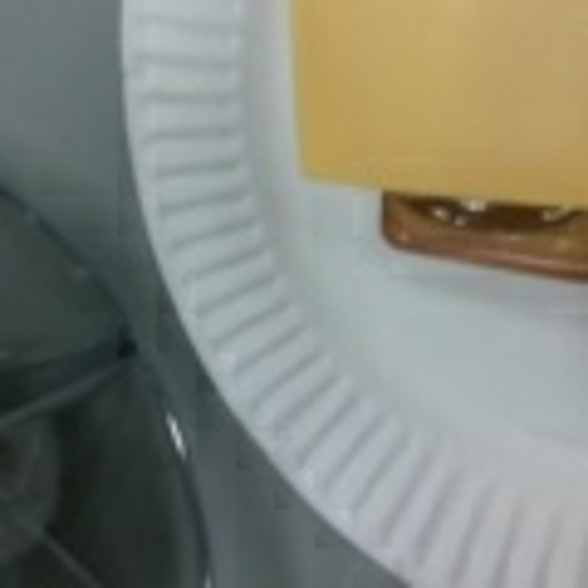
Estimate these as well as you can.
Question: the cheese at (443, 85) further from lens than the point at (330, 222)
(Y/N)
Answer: N

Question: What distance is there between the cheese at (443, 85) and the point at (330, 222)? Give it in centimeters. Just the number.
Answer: 5.6

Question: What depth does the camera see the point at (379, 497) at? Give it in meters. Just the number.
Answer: 0.177

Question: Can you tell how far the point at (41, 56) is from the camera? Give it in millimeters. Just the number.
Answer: 227

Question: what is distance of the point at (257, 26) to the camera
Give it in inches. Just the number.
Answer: 6.8

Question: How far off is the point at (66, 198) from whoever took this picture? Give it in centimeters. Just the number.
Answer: 23.7

